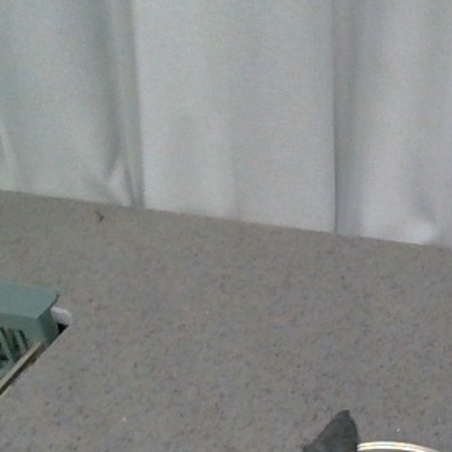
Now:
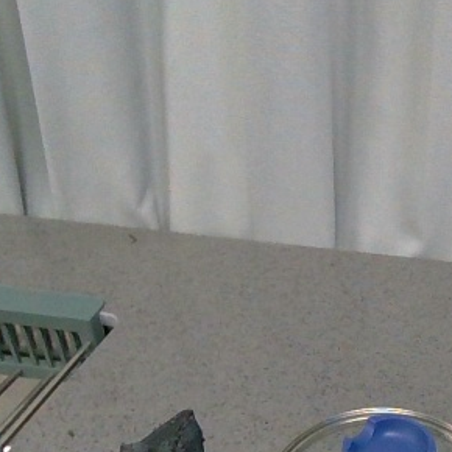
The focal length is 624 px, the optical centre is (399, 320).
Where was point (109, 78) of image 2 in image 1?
[67, 24]
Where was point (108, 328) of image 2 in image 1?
[62, 325]
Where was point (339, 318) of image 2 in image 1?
[336, 320]
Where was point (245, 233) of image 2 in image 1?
[231, 212]
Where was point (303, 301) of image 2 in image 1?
[295, 298]
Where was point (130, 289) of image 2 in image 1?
[91, 278]
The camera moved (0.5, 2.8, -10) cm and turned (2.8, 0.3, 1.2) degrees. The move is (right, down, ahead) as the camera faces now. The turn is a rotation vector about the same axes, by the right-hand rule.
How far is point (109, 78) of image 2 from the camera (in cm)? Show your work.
Same point in image 1: (67, 24)
Lens distortion: too large to triangulate
Depth ~ 65.5 cm
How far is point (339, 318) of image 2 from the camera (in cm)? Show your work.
Same point in image 1: (336, 320)
Lens distortion: small
Without the rotation = (336, 320) rotated by (-2.8, -0.3, -1.2) degrees = (333, 352)
Disparity in y = 352 - 318 = 34 px
Pixels from centre = 352 - 320 = 32 px
Depth = (focal length * move down - pixels from centre * move ahead) / disparity = (624 * 2.8 - 32 * (-10)) / 34 = (1747.2 - (-320)) / 34 = 2067.2 / 34 = 60.8 cm
